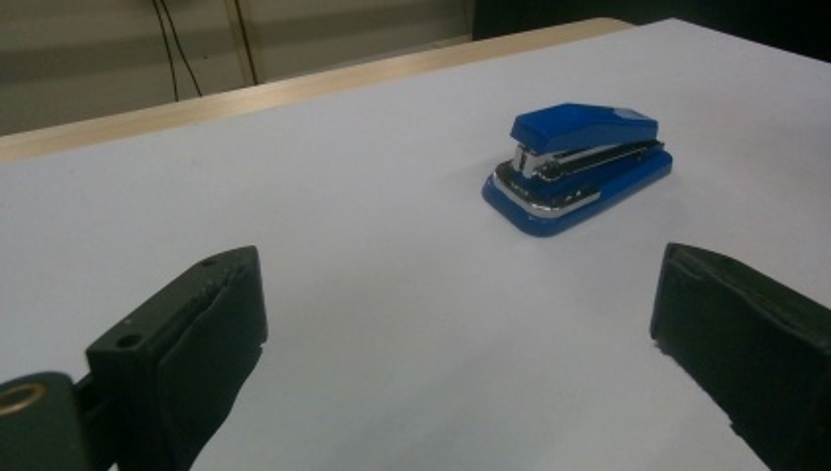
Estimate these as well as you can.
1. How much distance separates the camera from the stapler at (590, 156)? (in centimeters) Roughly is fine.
26cm
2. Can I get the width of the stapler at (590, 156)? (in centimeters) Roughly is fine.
7cm
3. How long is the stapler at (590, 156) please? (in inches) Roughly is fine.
5in
